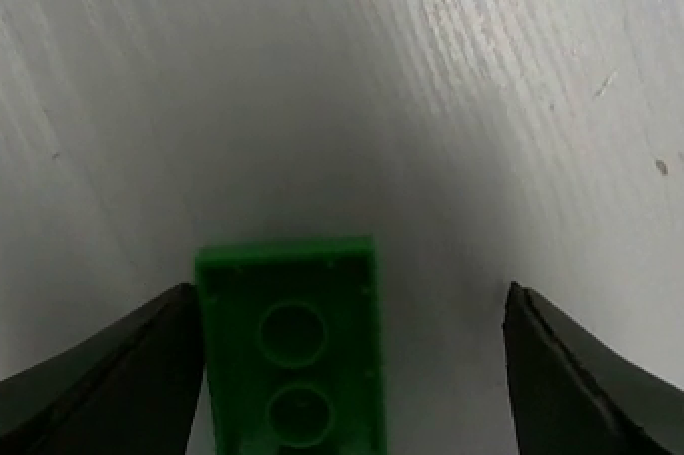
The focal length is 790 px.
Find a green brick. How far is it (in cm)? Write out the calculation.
Position in the image: (287, 305)
Opposite edges: (213, 410), (381, 400)
Size in pixels = sqrt((381 - 213)**2 + (410 - 400)**2) = 168 px
Actual size ~ 3.1 cm
Depth = focal length * actual size / size in pixels = 790 * 3.1 / 168 = 14.6 cm
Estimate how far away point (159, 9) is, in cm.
13.8
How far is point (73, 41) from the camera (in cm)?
13.8
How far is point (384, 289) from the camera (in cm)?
15.2
